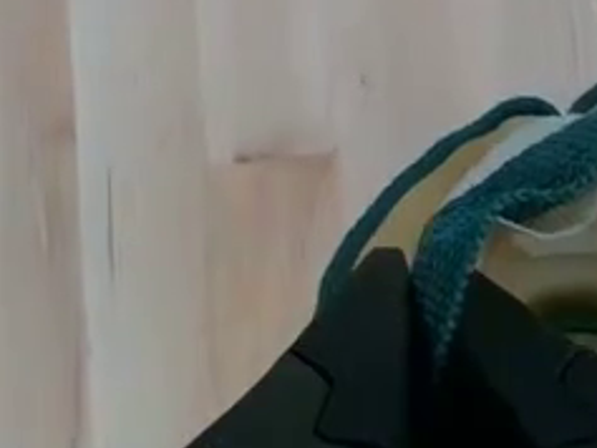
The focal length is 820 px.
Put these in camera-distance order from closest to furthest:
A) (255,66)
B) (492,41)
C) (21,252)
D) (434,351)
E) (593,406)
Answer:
(593,406)
(434,351)
(492,41)
(255,66)
(21,252)

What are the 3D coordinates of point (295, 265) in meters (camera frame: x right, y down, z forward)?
(0.000, 0.012, 0.252)

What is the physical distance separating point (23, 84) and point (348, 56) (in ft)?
0.375

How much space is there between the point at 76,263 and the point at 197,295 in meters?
0.044

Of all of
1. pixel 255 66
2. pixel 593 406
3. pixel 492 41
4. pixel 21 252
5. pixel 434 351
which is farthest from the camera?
pixel 21 252

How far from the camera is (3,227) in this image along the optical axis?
0.284m

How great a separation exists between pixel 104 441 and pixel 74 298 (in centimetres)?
4.7

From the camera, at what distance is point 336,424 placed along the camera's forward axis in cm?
6.3

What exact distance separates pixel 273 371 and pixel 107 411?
214mm

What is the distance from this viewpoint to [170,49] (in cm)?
26.5

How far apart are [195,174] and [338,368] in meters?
0.195

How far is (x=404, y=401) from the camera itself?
69 mm

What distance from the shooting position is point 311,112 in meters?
0.250

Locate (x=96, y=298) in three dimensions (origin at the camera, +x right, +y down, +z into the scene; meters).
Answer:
(-0.065, 0.023, 0.274)

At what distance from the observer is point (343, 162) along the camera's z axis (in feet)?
0.810

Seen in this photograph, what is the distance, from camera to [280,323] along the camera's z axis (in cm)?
25.4

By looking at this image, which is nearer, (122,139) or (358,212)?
(358,212)

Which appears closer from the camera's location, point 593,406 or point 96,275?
point 593,406

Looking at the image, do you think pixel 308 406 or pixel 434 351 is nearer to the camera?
pixel 308 406

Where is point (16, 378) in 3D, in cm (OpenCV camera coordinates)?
(-9.3, 5.1, 28.3)

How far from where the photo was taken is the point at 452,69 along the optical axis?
236 millimetres

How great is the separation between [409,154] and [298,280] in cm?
5.1

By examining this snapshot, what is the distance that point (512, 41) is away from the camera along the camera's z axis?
231 mm
